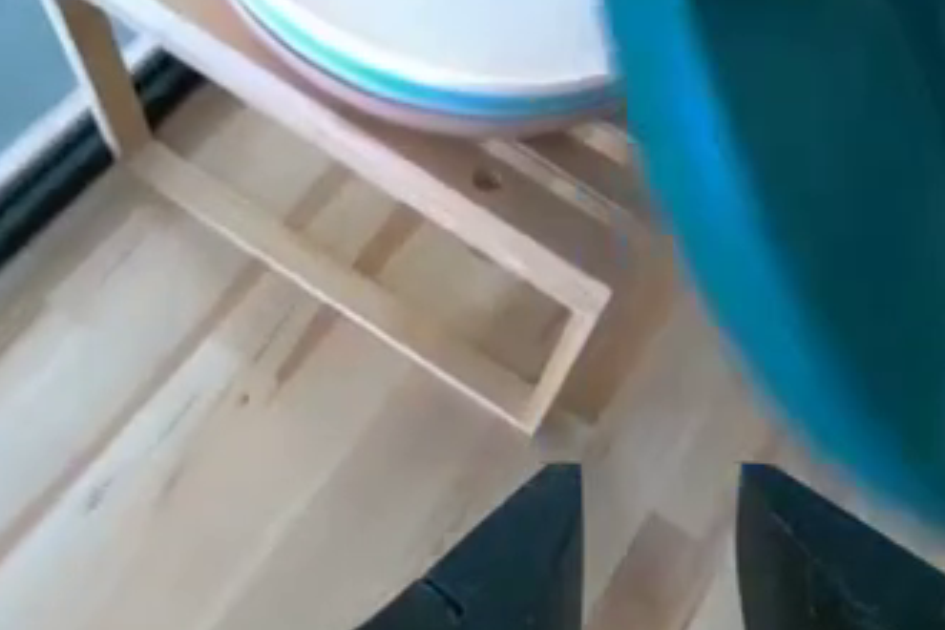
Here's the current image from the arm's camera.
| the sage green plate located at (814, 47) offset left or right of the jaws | Right by 4.7 centimetres |
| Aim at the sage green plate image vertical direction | Up |
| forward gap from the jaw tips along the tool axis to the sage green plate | 14.9 centimetres |
